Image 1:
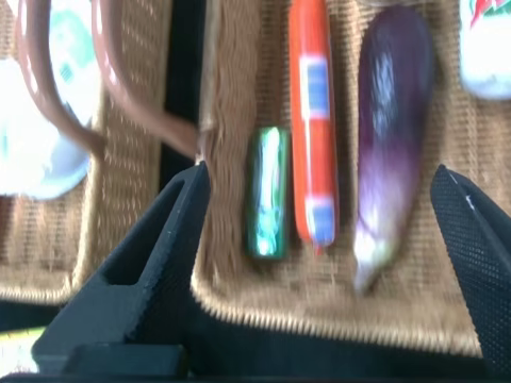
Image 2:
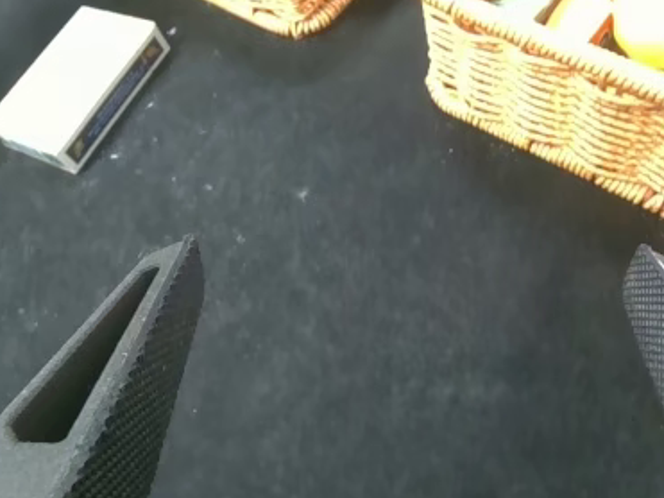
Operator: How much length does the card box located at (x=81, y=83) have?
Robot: 9.7 cm
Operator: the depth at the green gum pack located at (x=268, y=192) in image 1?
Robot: 22.6 cm
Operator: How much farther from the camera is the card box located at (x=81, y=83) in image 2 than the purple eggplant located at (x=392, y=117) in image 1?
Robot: 12.0 cm
